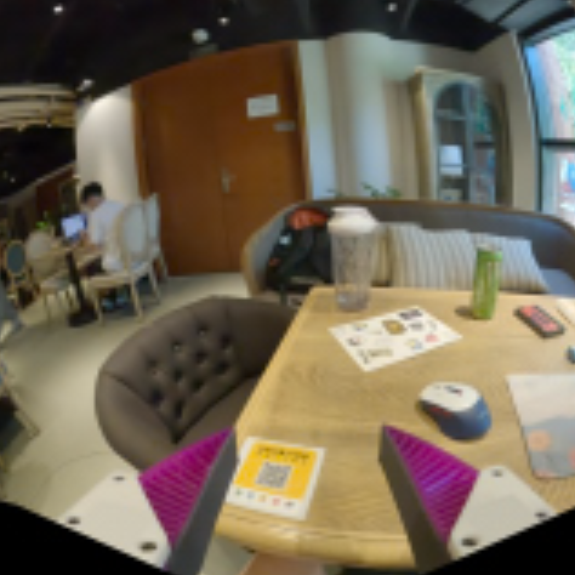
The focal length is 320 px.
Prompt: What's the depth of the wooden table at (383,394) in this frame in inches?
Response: 16.8

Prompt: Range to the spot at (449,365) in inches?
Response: 18.2

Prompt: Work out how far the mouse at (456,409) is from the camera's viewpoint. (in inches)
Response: 13.0

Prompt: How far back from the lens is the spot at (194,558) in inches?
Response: 2.7

